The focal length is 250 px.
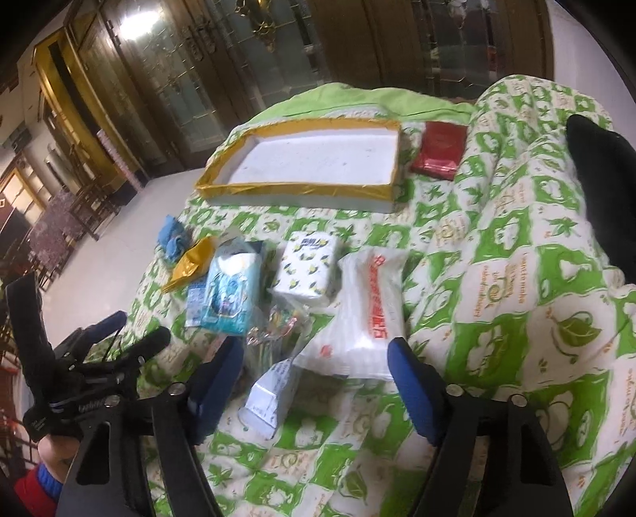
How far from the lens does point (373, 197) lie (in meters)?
0.250

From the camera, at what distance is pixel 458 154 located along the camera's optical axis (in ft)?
0.865

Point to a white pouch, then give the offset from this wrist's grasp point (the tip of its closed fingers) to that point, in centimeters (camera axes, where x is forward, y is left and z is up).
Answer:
(272,391), offset (2.6, 3.0, -4.5)

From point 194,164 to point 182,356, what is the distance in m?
1.999

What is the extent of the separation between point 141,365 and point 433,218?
0.299 meters

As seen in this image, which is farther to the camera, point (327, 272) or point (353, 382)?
point (327, 272)

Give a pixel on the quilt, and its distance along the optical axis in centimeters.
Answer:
[516,247], 10.4 centimeters

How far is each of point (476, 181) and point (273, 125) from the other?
360 mm

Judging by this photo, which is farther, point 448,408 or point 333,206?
point 333,206

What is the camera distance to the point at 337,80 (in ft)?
2.761

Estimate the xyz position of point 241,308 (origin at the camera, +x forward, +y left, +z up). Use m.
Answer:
(0.203, 0.063, -0.029)

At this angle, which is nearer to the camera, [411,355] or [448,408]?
[448,408]

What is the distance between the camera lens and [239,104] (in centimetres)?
111.4

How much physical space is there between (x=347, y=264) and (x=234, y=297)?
0.334 ft

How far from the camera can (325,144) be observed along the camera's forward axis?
0.370 metres

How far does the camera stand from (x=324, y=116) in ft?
1.287

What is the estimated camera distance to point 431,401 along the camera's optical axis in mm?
67

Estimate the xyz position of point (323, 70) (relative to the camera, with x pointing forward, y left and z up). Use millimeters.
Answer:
(819, -42, 922)

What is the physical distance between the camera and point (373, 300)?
16.4 centimetres
